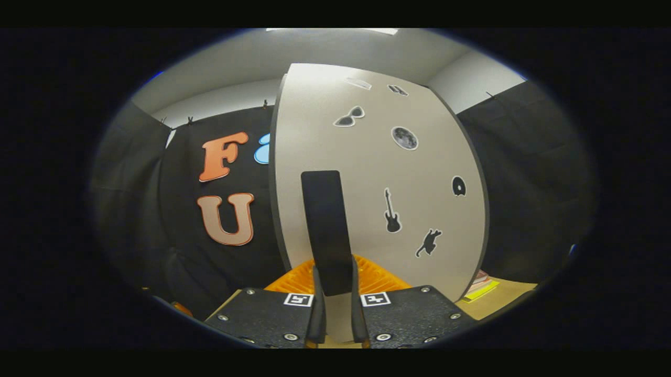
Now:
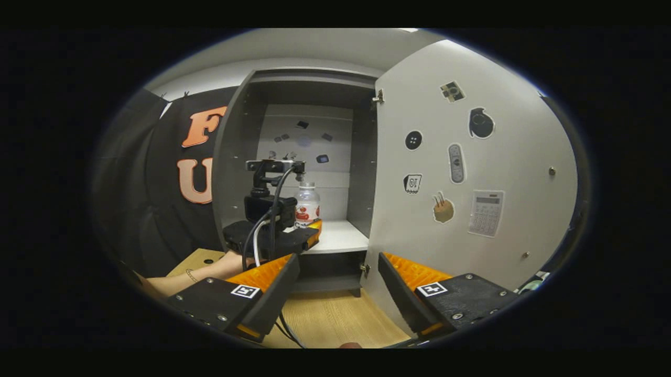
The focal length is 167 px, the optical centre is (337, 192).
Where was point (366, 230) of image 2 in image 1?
hidden
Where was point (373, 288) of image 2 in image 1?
hidden
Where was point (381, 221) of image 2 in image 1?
hidden
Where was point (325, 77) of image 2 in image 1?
hidden
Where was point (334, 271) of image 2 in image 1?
hidden
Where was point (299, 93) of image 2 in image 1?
hidden
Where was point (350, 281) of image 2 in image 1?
hidden
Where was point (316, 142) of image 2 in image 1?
hidden
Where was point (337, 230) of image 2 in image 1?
hidden
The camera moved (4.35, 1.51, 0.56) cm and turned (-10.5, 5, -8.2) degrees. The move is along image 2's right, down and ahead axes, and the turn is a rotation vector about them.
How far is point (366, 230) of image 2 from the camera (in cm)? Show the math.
In image 1: hidden, so can't triangulate
Depth: about 48.8 cm
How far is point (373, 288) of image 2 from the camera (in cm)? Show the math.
In image 1: hidden, so can't triangulate
Depth: about 38.4 cm
